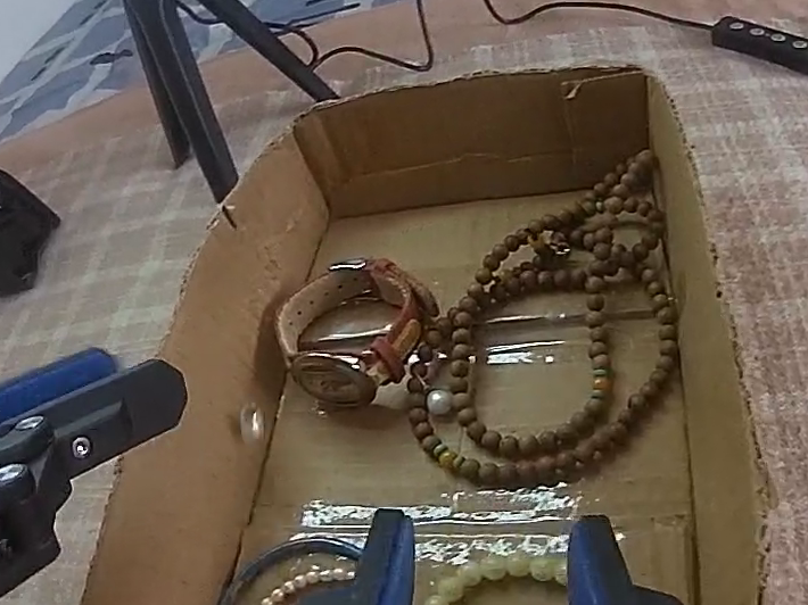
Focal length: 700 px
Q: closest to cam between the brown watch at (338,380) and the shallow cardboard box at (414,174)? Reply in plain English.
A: For the brown watch at (338,380) versus the shallow cardboard box at (414,174), closer to the camera is the brown watch.
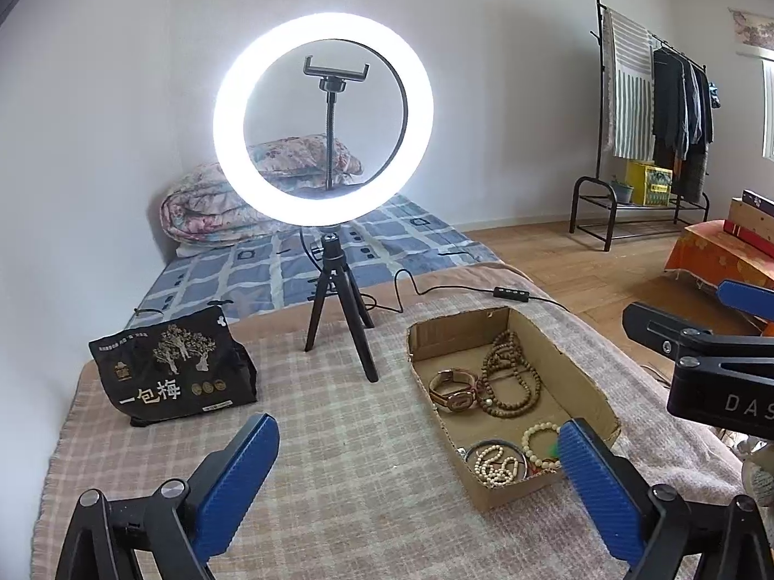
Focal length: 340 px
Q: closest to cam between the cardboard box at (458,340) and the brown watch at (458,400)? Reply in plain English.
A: For the cardboard box at (458,340) versus the brown watch at (458,400), closer to the camera is the brown watch.
